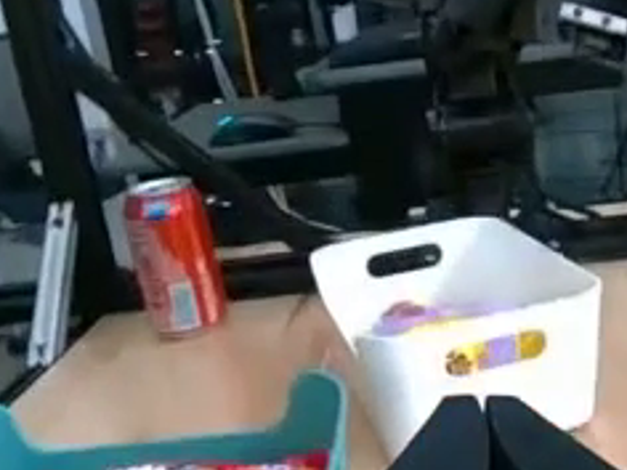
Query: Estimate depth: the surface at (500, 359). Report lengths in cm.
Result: 44.0 cm.
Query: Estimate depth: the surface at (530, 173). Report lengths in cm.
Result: 74.5 cm.
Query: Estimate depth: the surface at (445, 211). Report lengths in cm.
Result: 76.1 cm.
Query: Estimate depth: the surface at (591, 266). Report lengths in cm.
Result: 72.4 cm.
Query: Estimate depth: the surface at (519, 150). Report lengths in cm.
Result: 71.4 cm.
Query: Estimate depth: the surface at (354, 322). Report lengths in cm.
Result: 59.2 cm.
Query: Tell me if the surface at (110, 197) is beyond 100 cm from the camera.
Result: No.
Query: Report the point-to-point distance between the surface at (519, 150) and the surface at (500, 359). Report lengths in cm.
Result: 31.5 cm.
